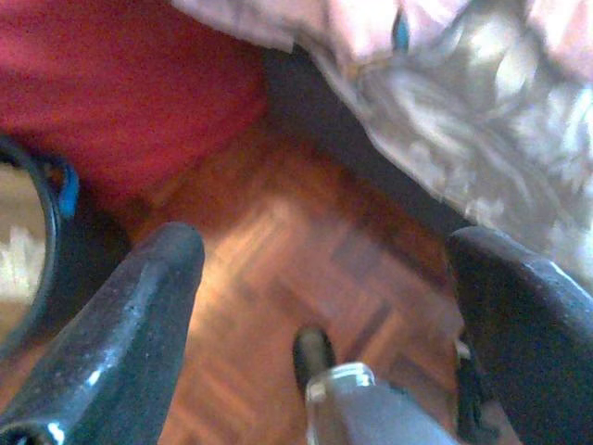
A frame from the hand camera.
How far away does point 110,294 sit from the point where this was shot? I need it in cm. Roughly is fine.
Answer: Around 6 centimeters
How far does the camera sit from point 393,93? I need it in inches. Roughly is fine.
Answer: Around 15 inches
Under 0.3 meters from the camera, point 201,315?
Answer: No
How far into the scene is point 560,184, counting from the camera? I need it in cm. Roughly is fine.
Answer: Around 34 centimeters
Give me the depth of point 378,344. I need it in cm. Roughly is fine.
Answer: Around 64 centimeters
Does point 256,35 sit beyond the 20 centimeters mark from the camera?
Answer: Yes
